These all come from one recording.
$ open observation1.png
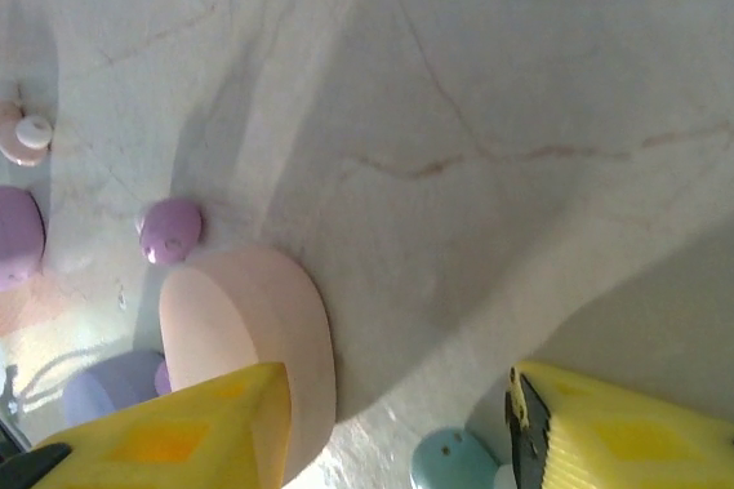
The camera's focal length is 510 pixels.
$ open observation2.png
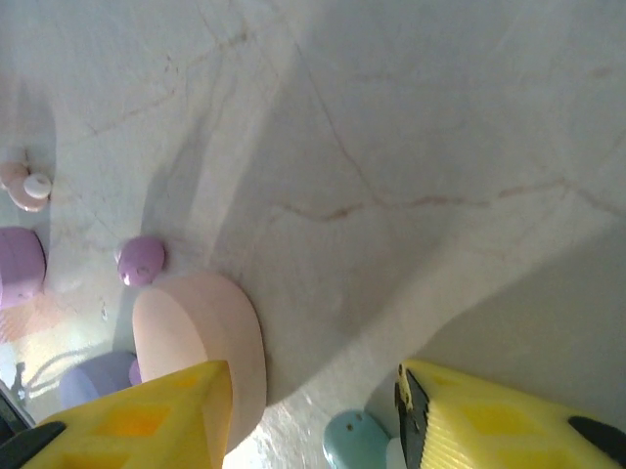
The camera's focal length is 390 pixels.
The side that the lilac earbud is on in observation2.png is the left.
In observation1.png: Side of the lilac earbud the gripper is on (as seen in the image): right
